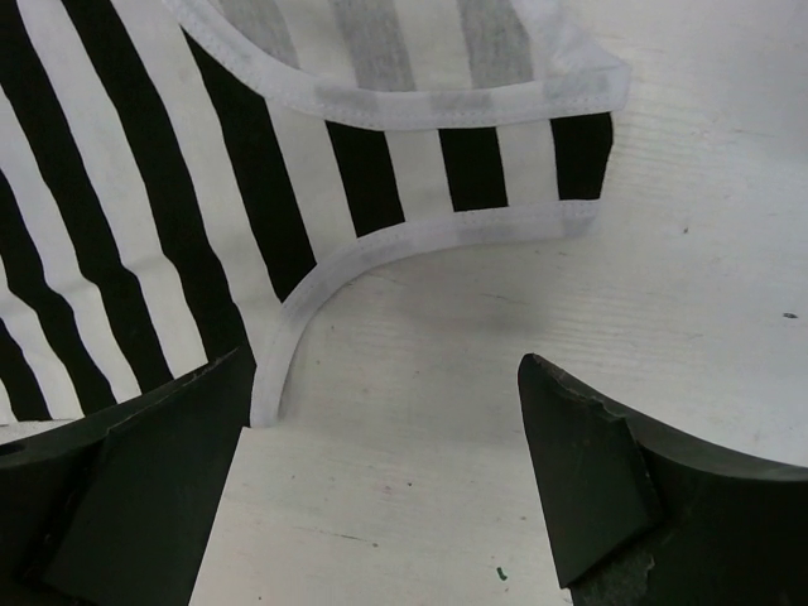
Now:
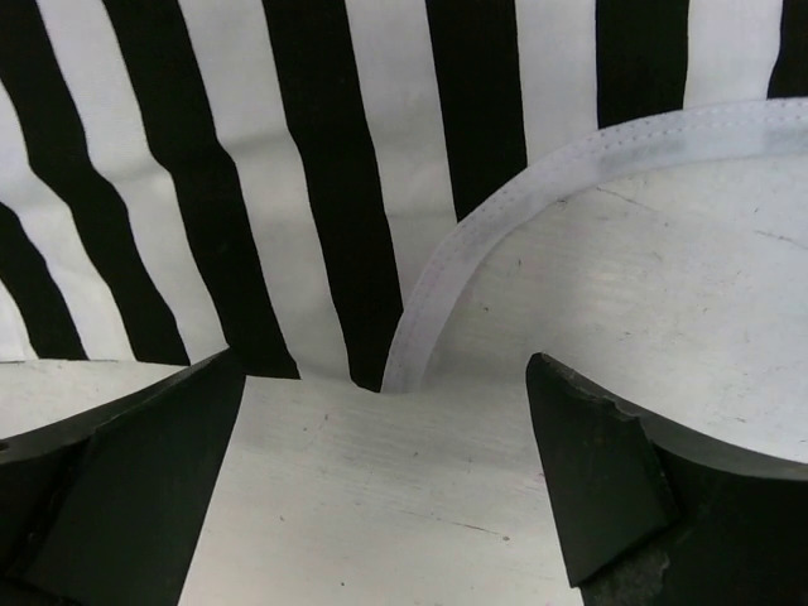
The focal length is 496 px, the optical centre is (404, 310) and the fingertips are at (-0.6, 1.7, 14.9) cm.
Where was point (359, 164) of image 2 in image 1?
[212, 272]
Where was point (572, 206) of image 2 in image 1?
[357, 287]
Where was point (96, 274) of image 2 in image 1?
[56, 357]
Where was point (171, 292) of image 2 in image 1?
[105, 365]
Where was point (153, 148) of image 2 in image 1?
[83, 271]
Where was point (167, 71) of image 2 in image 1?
[88, 224]
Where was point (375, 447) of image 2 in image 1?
[260, 473]
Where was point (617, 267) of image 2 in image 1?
[398, 326]
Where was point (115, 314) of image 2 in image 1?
[69, 385]
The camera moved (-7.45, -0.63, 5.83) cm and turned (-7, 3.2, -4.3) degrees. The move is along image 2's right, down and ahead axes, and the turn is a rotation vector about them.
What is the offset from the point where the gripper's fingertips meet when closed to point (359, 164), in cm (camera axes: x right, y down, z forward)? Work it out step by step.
Same point in image 1: (212, 272)
Lens distortion: small
With the camera's turn undone = (212, 272) rotated by (7, -3.2, 4.3) degrees = (181, 192)
Shift in x = 181 − 359 = -178 px
Pixels from centre = 181 − 404 = -223 px
Depth = (focal length × move right − pixels from centre × move ahead) / shift = (496 × (-7.45) − (-223) × 5.83) / (-178) = (-3695.2 − (-1300.09)) / (-178) = -2395.11 / (-178) = 13.5 cm
Right of the camera = (x − centre x) × depth / focal length = (359 − 404) × 13.5 / 496 = -1.2 cm
Down from the camera = (y − centre y) × depth / focal length = (164 − 310) × 13.5 / 496 = -4.0 cm
From the fingertips = (right, down, depth) − fingertips = (-1.2, -4.0, 13.5) − (-0.6, 1.7, 14.9) = (-0.6, -5.7, -1.4) cm
If I closed now, would that point be between the fingertips? no
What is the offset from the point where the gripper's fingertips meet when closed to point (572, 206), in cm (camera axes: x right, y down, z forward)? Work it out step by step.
Same point in image 1: (357, 287)
Lens distortion: small
With the camera's turn undone = (357, 287) rotated by (7, -3.2, 4.3) degrees = (332, 221)
Shift in x = 332 − 572 = -240 px
Pixels from centre = 332 − 404 = -72 px
Depth = (focal length × move right − pixels from centre × move ahead) / shift = (496 × (-7.45) − (-72) × 5.83) / (-240) = (-3695.2 − (-419.76)) / (-240) = -3275.44 / (-240) = 13.6 cm
Right of the camera = (x − centre x) × depth / focal length = (572 − 404) × 13.6 / 496 = 4.6 cm
Down from the camera = (y − centre y) × depth / focal length = (206 − 310) × 13.6 / 496 = -2.9 cm
From the fingertips = (right, down, depth) − fingertips = (4.6, -2.9, 13.6) − (-0.6, 1.7, 14.9) = (5.2, -4.6, -1.3) cm
If I closed now, would that point be between the fingertips? no
